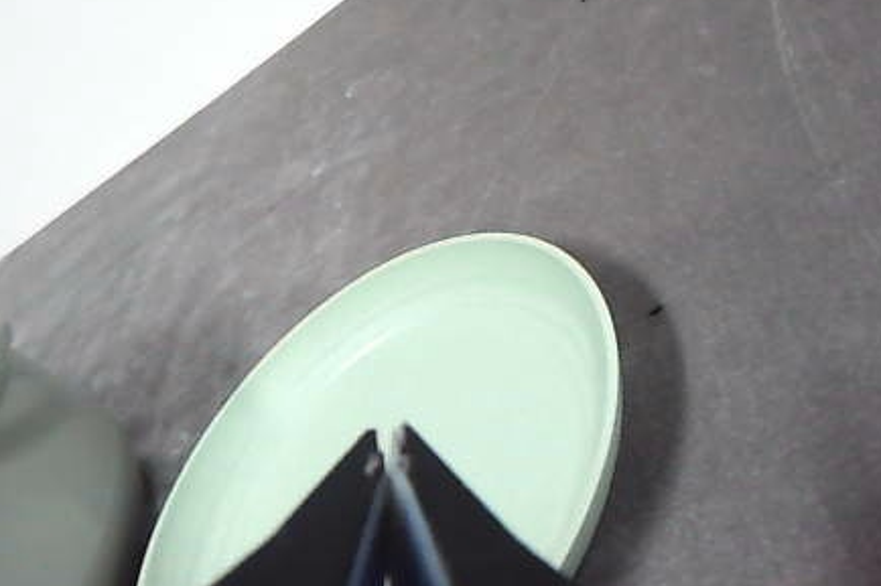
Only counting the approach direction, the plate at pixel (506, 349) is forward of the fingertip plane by 17.5 cm.
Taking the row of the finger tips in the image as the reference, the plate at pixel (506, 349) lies above it.
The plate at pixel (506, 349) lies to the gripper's right.
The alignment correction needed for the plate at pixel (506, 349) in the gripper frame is 4.2 cm to the right and 6.8 cm down.
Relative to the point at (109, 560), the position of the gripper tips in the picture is higher.
